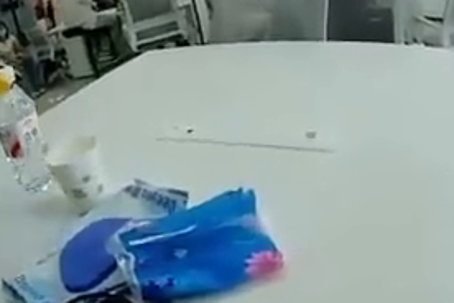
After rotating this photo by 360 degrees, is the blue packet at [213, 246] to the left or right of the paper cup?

Right.

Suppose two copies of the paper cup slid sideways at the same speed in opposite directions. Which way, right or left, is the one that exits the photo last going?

Right.

